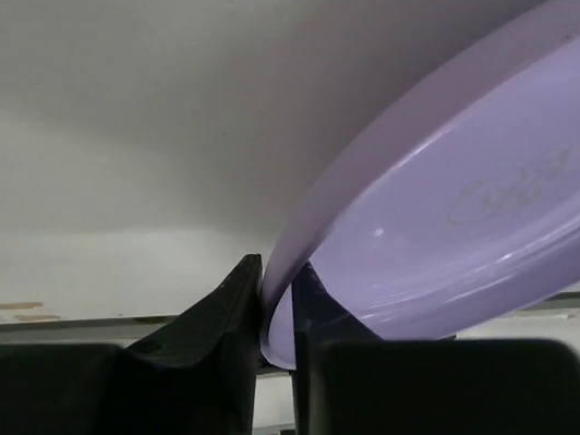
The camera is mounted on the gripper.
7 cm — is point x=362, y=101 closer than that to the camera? Nope.
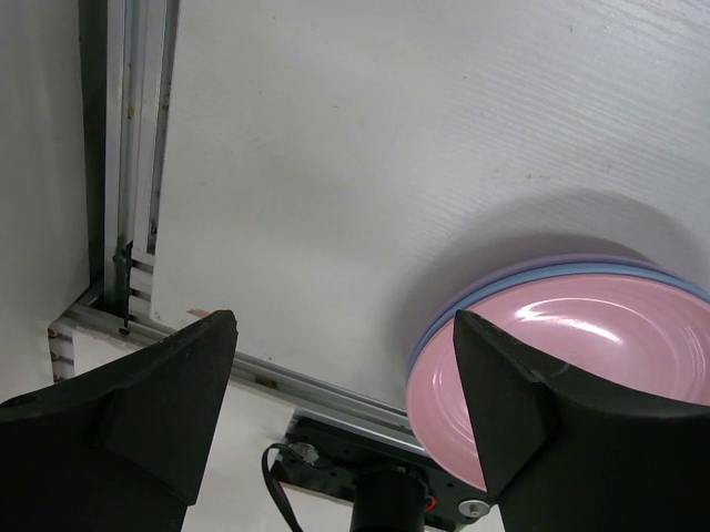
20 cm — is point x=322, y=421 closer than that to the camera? Nope.
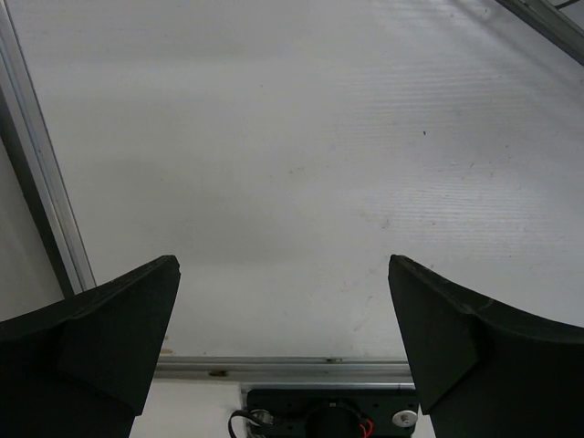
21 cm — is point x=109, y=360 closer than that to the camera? Yep.
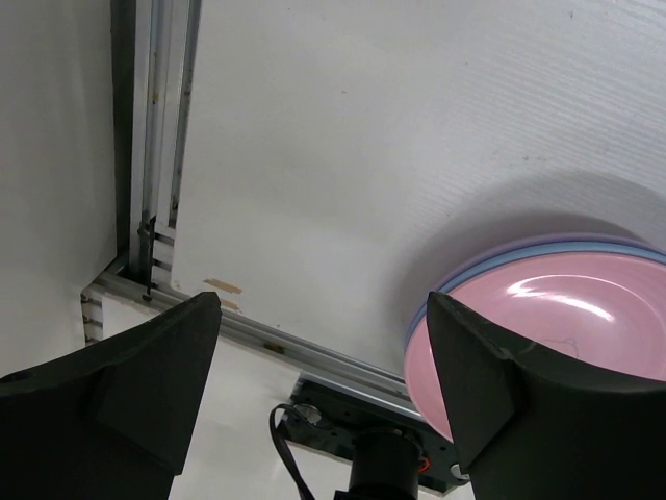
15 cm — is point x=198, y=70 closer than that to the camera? Nope.
